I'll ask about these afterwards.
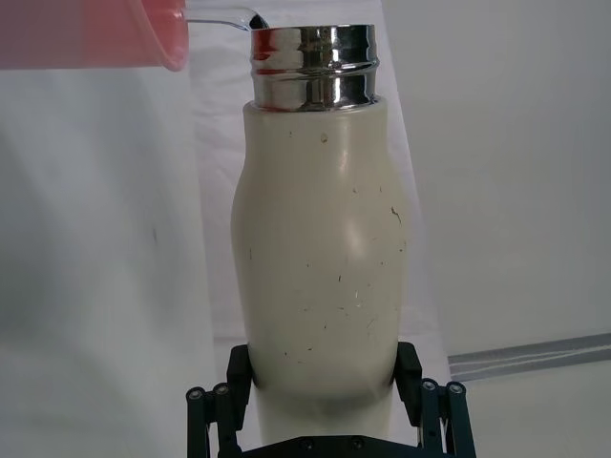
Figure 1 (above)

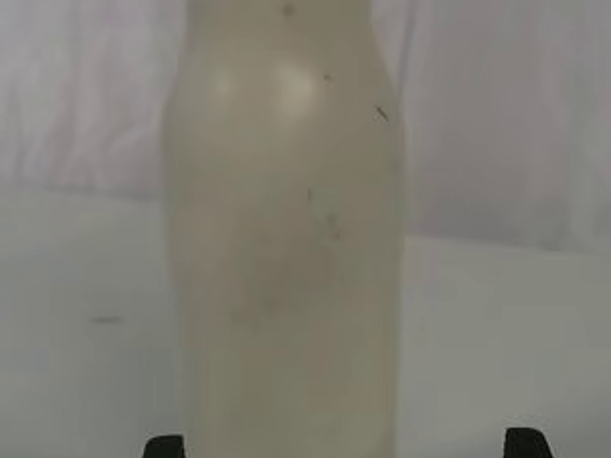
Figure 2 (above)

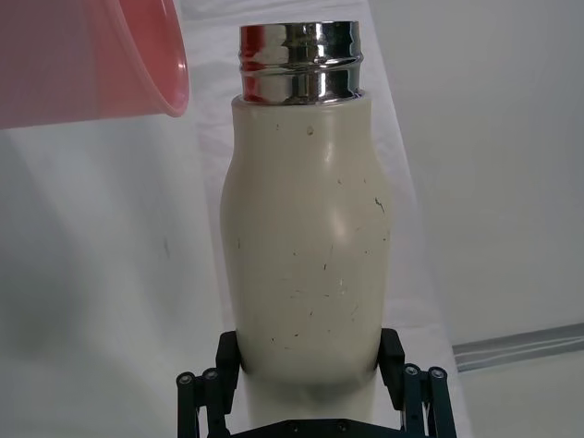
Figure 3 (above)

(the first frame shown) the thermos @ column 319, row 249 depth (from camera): 4.5 inches
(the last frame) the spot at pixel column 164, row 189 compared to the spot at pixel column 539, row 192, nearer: the spot at pixel column 164, row 189
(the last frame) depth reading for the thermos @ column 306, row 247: 4.6 inches
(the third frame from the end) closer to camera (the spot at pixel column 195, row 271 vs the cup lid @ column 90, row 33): the cup lid @ column 90, row 33
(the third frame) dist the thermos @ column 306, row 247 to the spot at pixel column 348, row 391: 2.8 inches
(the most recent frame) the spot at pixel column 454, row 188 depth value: 26.6 inches
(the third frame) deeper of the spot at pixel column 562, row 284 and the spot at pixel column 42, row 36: the spot at pixel column 562, row 284
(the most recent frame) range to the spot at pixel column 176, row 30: 5.7 inches
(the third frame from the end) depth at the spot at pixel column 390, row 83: 22.9 inches
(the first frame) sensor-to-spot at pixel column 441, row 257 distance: 27.2 inches
